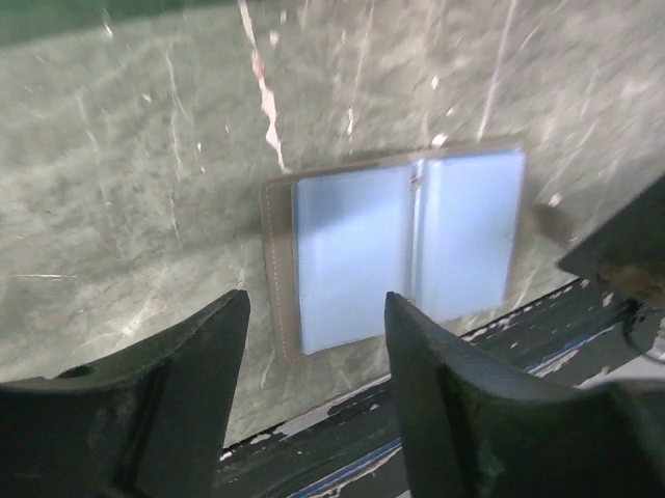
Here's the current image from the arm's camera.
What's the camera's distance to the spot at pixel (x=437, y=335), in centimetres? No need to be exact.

It's about 10 cm away.

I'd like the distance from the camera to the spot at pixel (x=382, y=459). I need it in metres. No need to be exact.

Somewhere near 0.28 m.

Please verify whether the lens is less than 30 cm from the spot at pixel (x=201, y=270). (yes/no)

yes

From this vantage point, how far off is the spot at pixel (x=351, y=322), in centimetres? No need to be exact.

The depth is 22 cm.

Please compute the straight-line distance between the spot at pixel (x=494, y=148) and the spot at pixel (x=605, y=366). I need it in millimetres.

I get 267 mm.

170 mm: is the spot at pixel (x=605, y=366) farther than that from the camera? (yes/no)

yes

